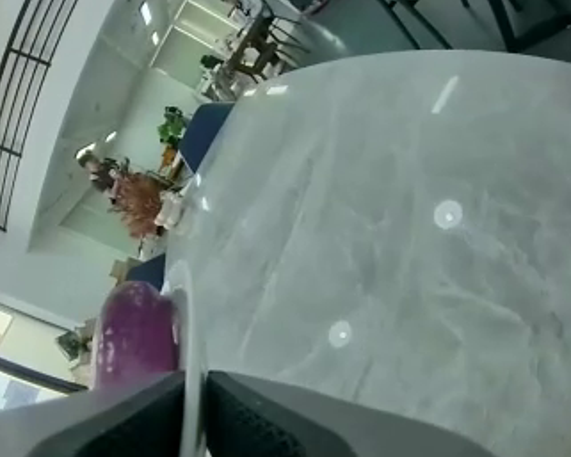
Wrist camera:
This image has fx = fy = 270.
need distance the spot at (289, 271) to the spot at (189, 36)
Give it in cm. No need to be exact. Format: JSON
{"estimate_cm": 807}
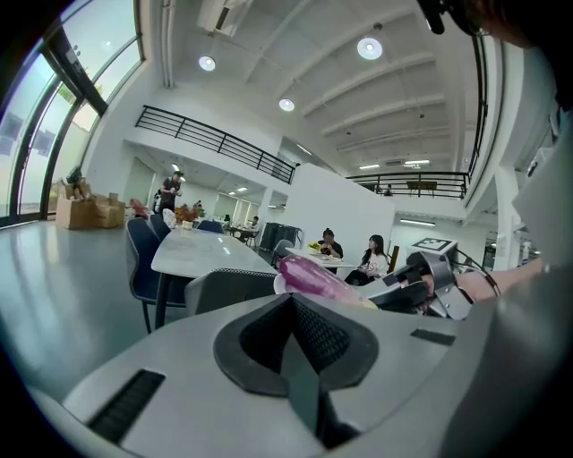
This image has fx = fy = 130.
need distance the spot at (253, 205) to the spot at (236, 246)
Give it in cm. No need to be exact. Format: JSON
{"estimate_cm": 747}
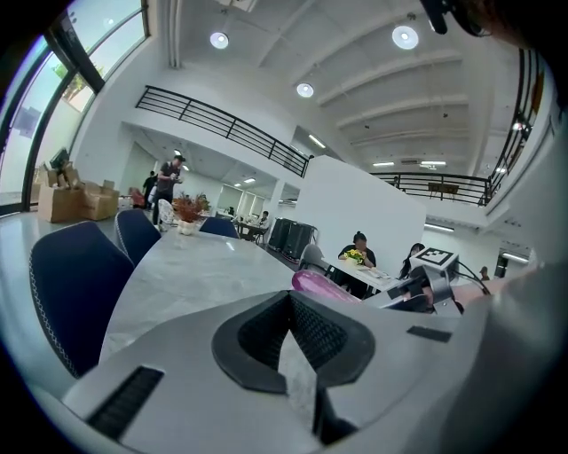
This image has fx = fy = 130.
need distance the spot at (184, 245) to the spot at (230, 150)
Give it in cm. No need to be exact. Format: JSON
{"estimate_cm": 397}
